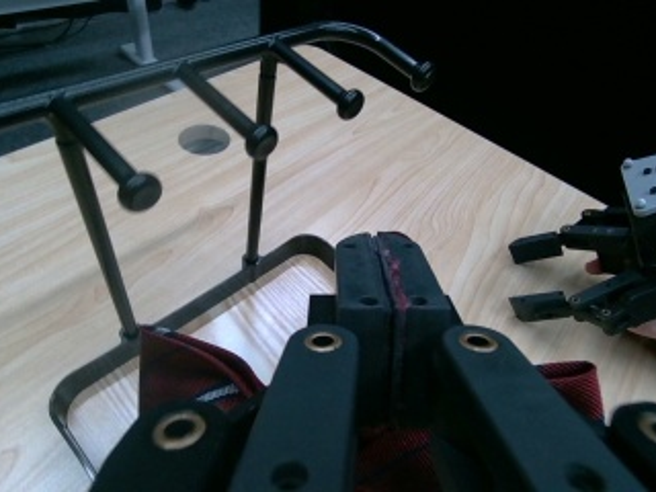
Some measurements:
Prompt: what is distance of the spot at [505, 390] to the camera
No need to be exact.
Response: 0.06 m

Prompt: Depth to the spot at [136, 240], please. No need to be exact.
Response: 0.34 m

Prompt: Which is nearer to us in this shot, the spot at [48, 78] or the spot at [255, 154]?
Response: The spot at [255, 154]

